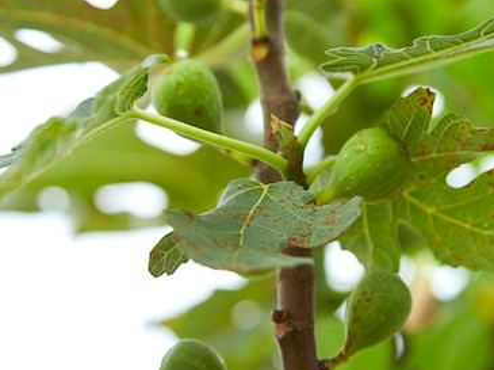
What's the length of the vector from the lobed leaf @ (467, 210) to the green leaf @ (253, 228), in centimetres?
Answer: 12.9 cm
Using depth, how far is the leaf stem @ (214, 140) from the unripe fig @ (368, 168), in centimetres?
Answer: 6.1 cm
Tell me how far into the scene the leaf stem @ (214, 140) sits, measured from the camera. Report lengths in centimetres.
Answer: 64.3 cm
How far off is pixel (420, 164) from pixel (447, 132), in centimetres?
Answer: 2.5 cm
Between pixel (385, 168) and pixel (130, 18), how far is it, in centimetres?
Answer: 24.7 cm
